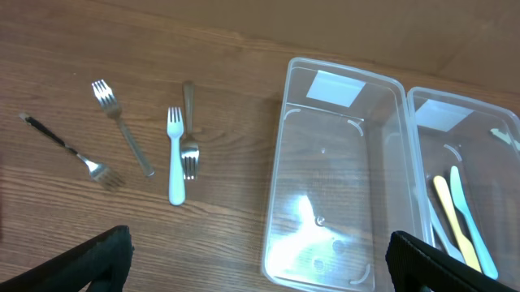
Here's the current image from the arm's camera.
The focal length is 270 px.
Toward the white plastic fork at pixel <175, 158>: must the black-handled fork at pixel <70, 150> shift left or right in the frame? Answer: right
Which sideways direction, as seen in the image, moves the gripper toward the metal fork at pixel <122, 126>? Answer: left
